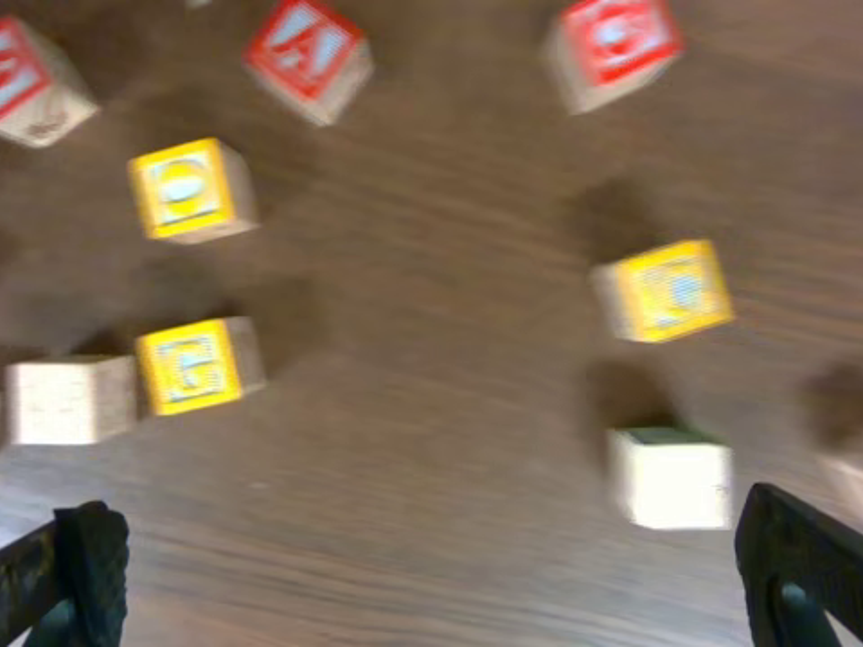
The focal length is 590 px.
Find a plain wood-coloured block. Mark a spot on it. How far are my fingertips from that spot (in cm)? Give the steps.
Where the fingertips would meet: at (409, 531), depth ≈ 9.5 cm
Plain wood-coloured block: at (72, 394), depth ≈ 21.7 cm
Ahead = object depth − fingertip depth = 21.7 − 9.5 = 12.2 cm
Right of the fingertips ≈ -12.7 cm
Down from the fingertips ≈ -0.8 cm
Distance = √(ahead² + right² + down²) = √(12.2² + (-12.7)² + (-0.8)²) = 17.6 cm
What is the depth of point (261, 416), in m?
0.246
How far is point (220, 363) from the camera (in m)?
0.214
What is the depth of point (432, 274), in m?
0.241
